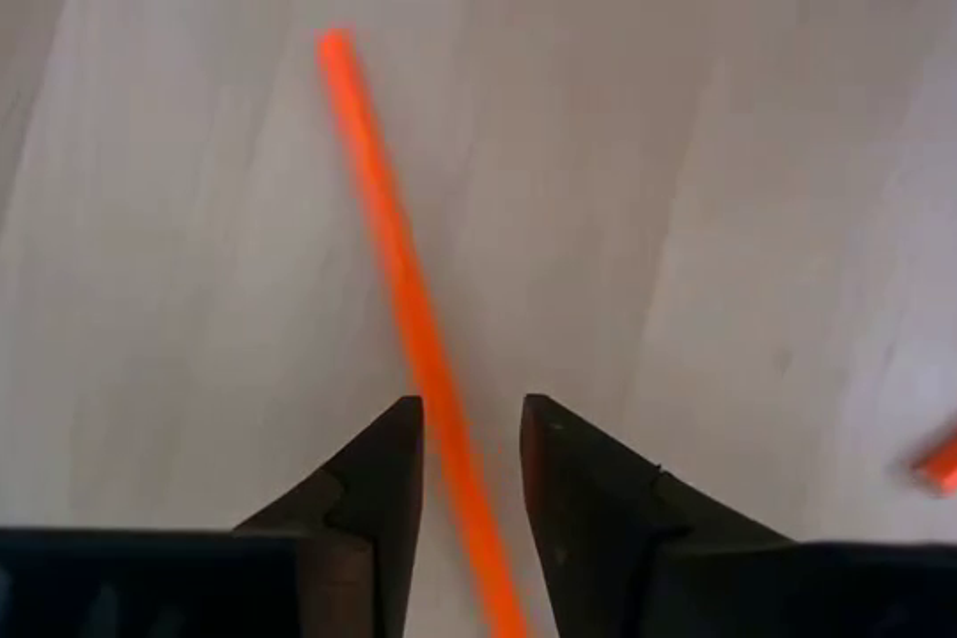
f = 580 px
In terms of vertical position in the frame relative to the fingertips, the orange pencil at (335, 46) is further up.
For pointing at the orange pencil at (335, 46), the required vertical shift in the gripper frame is up.
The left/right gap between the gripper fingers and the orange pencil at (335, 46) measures 2.8 cm to the left.
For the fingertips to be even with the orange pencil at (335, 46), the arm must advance 4.1 cm.
